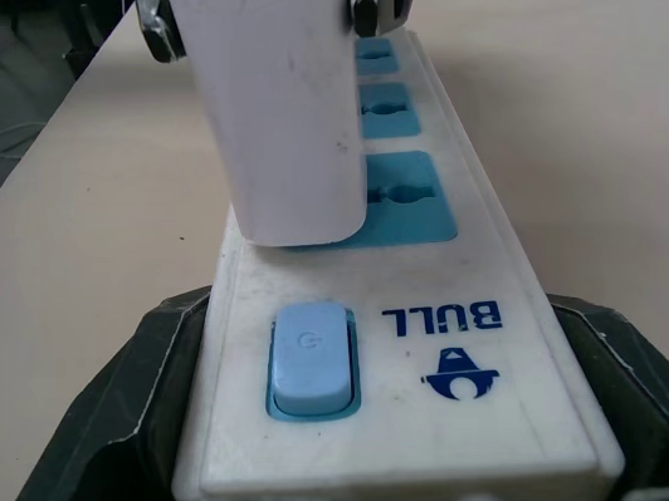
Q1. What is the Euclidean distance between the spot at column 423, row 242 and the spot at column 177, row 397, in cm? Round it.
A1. 5 centimeters

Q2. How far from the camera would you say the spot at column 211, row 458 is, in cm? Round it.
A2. 6 centimeters

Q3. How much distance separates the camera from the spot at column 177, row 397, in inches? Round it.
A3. 3 inches

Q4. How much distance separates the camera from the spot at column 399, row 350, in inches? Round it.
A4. 3 inches

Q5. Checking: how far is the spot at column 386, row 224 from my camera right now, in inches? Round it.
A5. 4 inches

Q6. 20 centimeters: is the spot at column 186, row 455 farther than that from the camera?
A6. No

